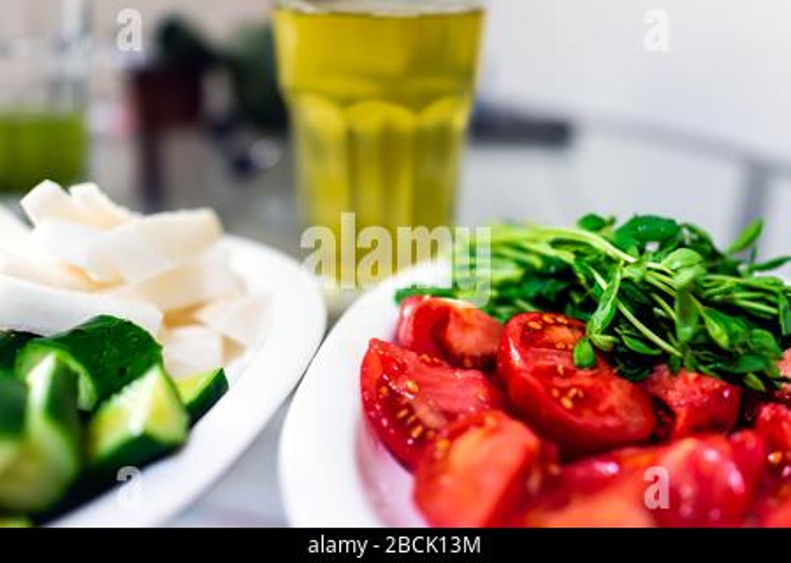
In this image, the depth of the sliced red tomato at pixel (568, 387) is roughly 50.5 cm.
The distance from the camera to the white radish slice at pixel (159, 243) is 61.4 cm.
From where the picture was taken, the surface at (399, 34) is about 75.8 cm away.
Of the surface at (364, 78) and the surface at (633, 463), the more remote from the camera is the surface at (364, 78).
The distance from the camera to the surface at (304, 435) is 47.6 cm.
